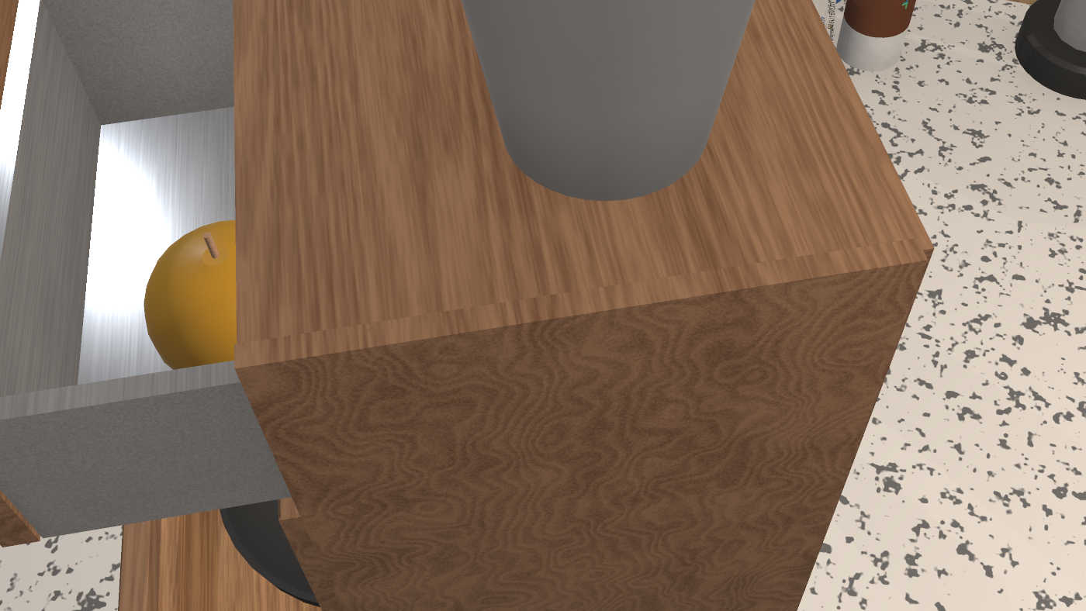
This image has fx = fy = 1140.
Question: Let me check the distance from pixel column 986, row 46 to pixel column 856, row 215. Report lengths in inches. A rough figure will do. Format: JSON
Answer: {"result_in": 34}

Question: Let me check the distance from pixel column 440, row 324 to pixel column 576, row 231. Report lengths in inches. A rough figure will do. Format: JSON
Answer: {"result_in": 2}

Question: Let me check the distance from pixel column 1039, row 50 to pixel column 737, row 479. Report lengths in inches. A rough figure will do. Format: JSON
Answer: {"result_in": 31}

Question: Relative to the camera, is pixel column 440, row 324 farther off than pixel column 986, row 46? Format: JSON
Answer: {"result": false}

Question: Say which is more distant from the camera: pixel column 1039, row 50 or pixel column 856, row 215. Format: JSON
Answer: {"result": "pixel column 1039, row 50"}

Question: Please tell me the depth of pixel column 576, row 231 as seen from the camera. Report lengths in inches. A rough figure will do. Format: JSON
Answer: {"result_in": 13}

